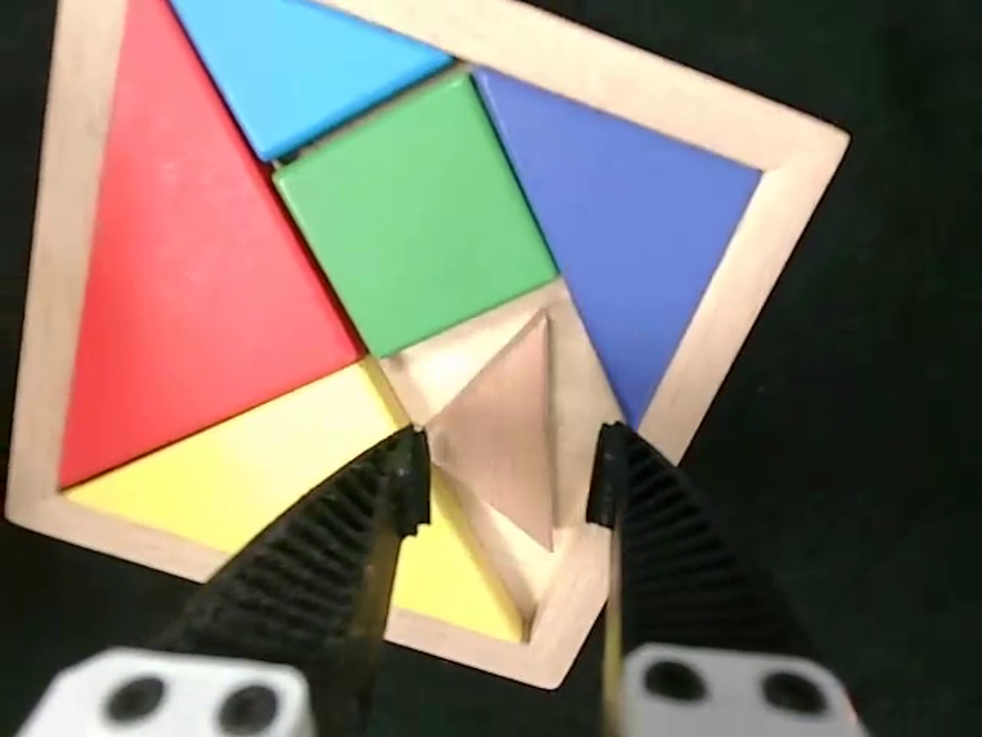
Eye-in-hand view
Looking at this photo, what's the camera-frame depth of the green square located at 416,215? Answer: 4.5 inches
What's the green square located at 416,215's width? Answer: 1.4 inches
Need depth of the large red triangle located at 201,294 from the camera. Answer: 4.8 inches
